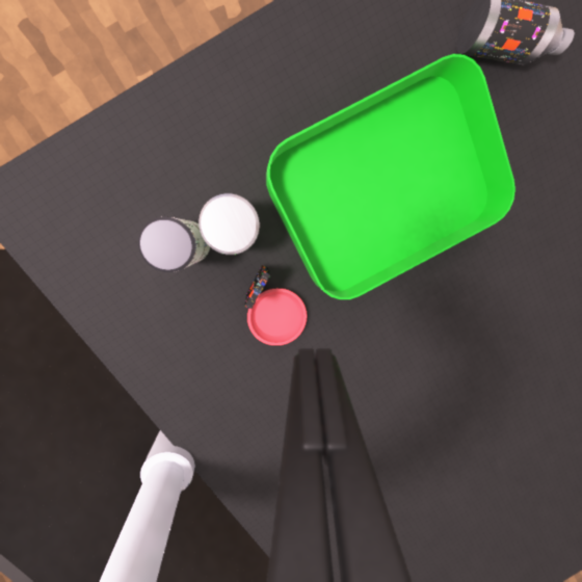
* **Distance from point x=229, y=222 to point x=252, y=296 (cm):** 10.4
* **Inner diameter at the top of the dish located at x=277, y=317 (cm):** 9.1
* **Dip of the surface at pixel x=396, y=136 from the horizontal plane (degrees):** 0
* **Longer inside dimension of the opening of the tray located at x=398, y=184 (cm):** 34.2
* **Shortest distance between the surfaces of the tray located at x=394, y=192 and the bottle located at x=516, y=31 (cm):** 2.5
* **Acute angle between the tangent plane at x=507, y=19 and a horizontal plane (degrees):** 14
